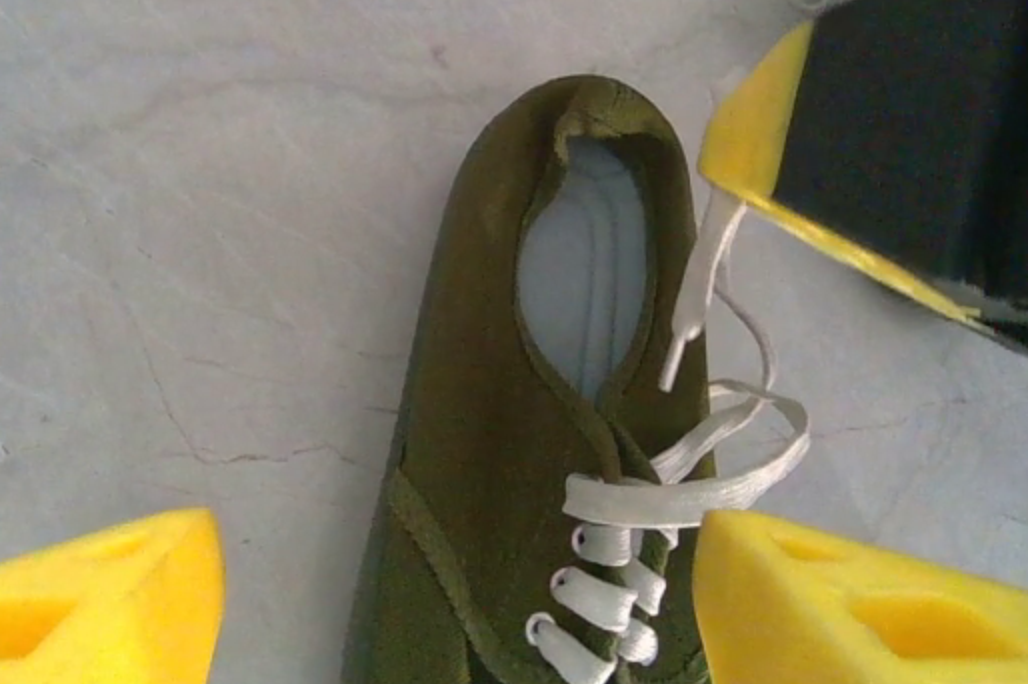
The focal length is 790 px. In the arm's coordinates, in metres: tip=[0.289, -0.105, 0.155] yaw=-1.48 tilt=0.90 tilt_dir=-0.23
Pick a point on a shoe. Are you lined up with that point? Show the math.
Shoe: pixel (527, 593)
Spot straight below the gripper: (268, 565)
Offset right in the image ≈ 0.054 m
Offset up in the image ≈ -0.007 m
Image right, in the arm's axes = (cos(yaw), sin(yaw)) = (cos(-1.48), sin(-1.48)) = (0.091, -0.996)
Image up, in the arm's axes = (-sin(yaw), cos(yaw)) = (0.996, 0.091)
Move = offset right × image right + offset up × image up = 0.054 × (0.091, -0.996) + (-0.007) × (0.996, 0.091) = (-0.002, -0.054) m
New position = tip + move = (0.289, -0.105) + (-0.002, -0.054) = (0.287, -0.159) m
Distance to move = √((-0.002)² + (-0.054)²) = 0.054 m
Lined up (within 0.02 m)? 0.054 ≥ 0.02, so no
